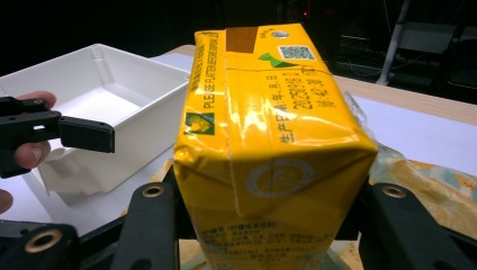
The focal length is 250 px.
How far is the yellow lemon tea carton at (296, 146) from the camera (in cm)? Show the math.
True size ≈ 4.8 cm
Edge pixels: (174, 146), (376, 146)
Size in pixels = 376 - 174 = 202 px
Depth = focal length * true size / size in pixels = 250 * 4.8 / 202 = 5.9 cm
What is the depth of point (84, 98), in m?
0.470
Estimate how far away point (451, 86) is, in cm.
83.7
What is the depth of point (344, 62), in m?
1.878
